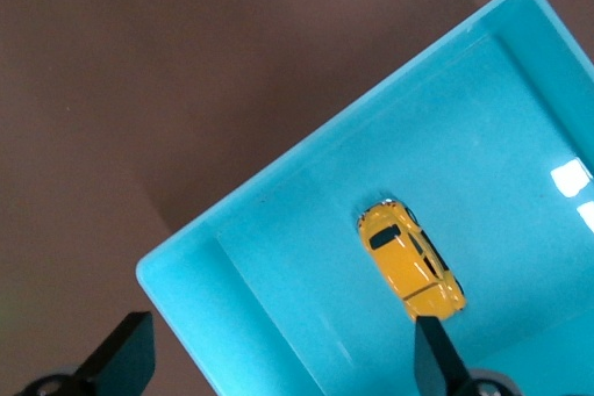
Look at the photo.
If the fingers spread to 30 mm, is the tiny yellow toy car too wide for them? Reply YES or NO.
YES
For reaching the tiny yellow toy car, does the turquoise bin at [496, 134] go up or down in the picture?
down
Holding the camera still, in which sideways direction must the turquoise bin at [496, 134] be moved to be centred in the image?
left
